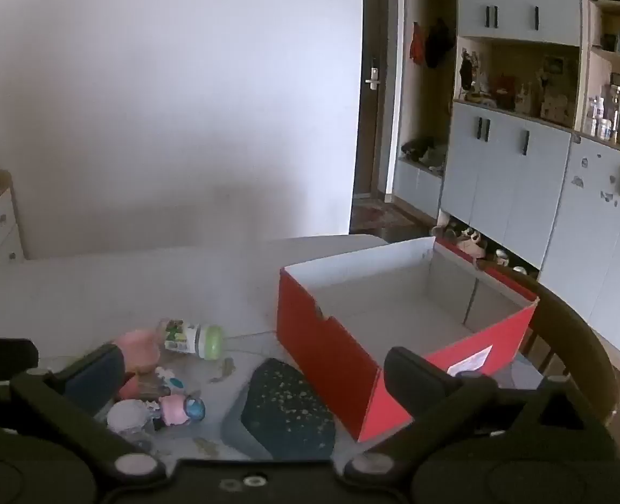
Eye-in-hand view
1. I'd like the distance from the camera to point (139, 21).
Approx. 1.05m
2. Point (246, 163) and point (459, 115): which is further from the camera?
Point (459, 115)
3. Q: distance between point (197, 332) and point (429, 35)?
Approx. 3.21m
